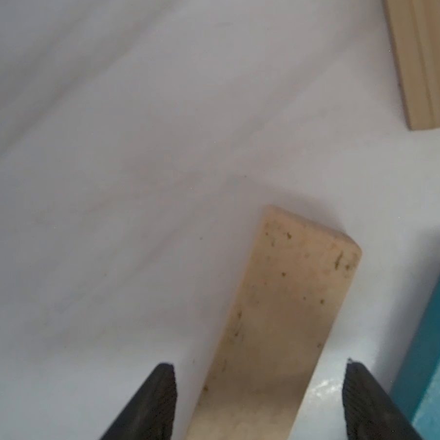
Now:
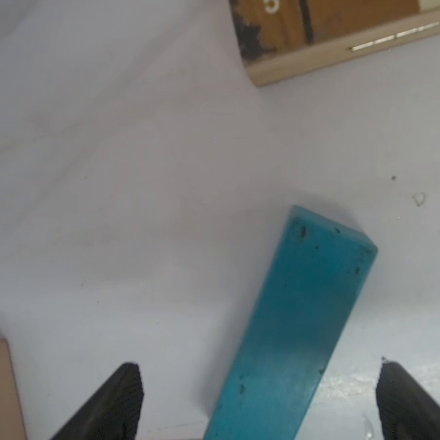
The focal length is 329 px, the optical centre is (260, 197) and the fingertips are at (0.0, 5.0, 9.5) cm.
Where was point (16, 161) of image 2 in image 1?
[107, 222]
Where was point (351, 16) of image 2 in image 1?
out of view
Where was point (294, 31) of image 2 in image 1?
out of view
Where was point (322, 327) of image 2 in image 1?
out of view
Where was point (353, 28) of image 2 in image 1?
out of view
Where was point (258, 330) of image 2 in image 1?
[430, 407]
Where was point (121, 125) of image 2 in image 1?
[246, 177]
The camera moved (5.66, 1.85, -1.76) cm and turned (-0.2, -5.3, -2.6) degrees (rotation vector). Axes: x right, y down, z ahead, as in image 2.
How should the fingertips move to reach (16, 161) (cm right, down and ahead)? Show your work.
In image 1: (107, 222)
Lens distortion: small
Without the rotation = (107, 222) rotated by (0.2, 5.3, 2.6) degrees = (142, 214)
Parallax in x = 142 - 16 = 126 px
Pixels from centre = 142 - 260 = -118 px
Depth = (focal length · move right - pixels from centre · move ahead) / parallax = (329 · 5.66 - (-118) · (-1.76)) / 126 = (1862.14 - 207.68) / 126 = 1654.46 / 126 = 13.1 cm
Right of the camera = (x - centre x) · depth / focal length = (16 - 260) · 13.1 / 329 = -9.7 cm
Down from the camera = (y - centre y) · depth / focal length = (161 - 197) · 13.1 / 329 = -1.4 cm
Offset = (right, down, depth) - fingertips = (-9.7, -1.4, 13.1) - (0.0, 5.0, 9.5) = (-9.7, -6.4, 3.6) cm
Between the fingers? no
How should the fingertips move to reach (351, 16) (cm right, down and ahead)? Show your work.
In image 1: out of view, so can't triangulate
Estimated depth ≈ 7.9 cm
Right of the camera ≈ 2.2 cm
Down from the camera ≈ -4.1 cm
Offset = (right, down, depth) - fingertips = (2.2, -4.1, 7.9) - (0.0, 5.0, 9.5) = (2.2, -9.1, -1.6) cm
Between the fingers? no
